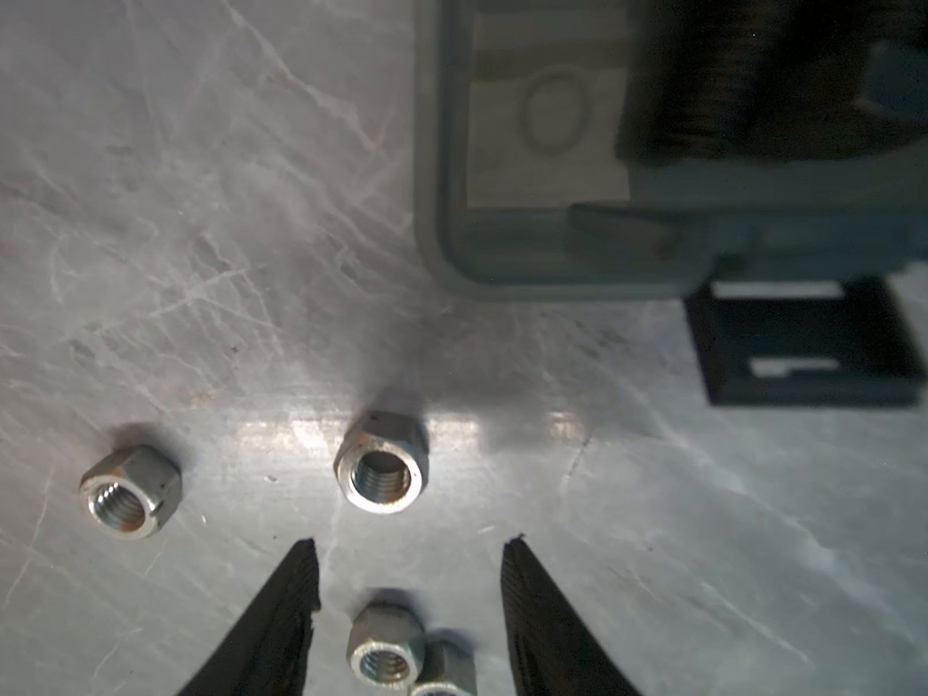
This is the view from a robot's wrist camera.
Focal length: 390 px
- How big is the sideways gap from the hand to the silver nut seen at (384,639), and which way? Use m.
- About 0.009 m to the left, I think.
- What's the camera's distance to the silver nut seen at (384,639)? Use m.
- Somewhere near 0.130 m.
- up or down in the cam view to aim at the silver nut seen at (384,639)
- Shift down, then it points at the silver nut seen at (384,639).
